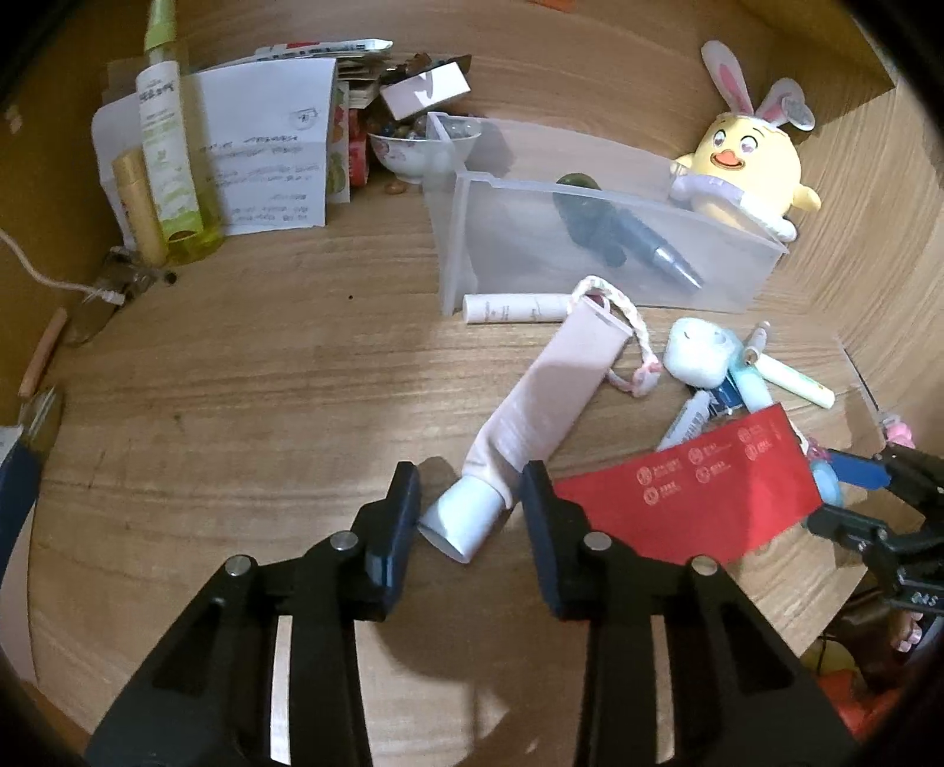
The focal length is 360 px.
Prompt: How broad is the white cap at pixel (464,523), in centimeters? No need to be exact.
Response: roughly 2 centimeters

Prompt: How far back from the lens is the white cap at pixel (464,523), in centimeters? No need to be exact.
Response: roughly 11 centimeters

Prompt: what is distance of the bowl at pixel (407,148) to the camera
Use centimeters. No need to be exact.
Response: roughly 26 centimeters

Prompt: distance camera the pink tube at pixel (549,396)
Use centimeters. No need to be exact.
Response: roughly 14 centimeters

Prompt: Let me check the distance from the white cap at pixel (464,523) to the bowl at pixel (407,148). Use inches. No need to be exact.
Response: roughly 11 inches

